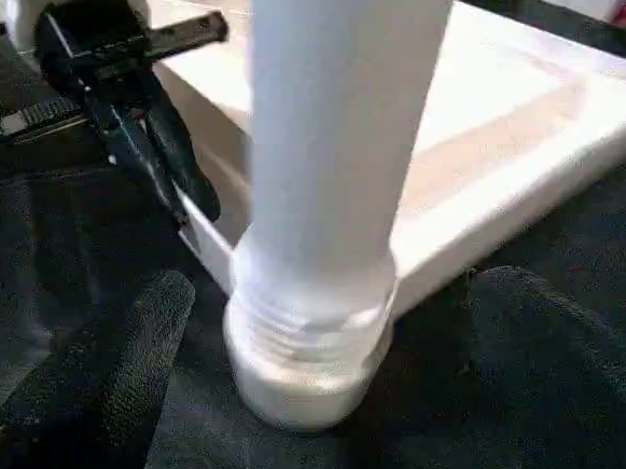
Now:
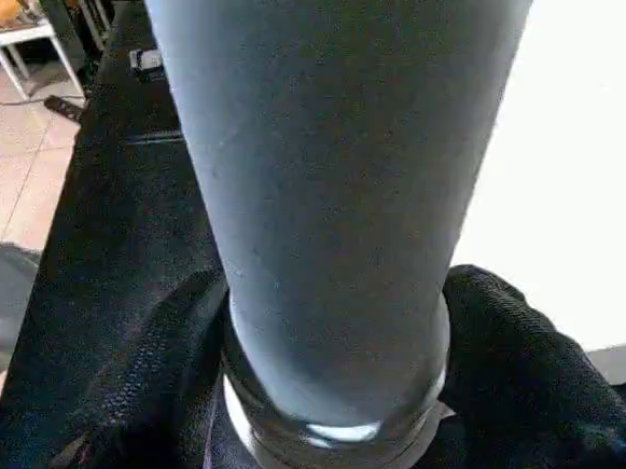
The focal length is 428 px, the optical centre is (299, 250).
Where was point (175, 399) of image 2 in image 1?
on the gripper
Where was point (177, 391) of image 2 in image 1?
on the gripper
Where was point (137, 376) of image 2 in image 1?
on the gripper
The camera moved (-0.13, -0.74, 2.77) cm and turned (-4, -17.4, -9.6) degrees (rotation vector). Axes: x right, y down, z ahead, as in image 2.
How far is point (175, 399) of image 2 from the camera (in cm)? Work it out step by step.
Same point in image 1: it moves with the camera, so can't triangulate
Depth ≈ 6.7 cm
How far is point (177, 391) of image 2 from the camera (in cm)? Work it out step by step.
Same point in image 1: it moves with the camera, so can't triangulate
Depth ≈ 6.8 cm
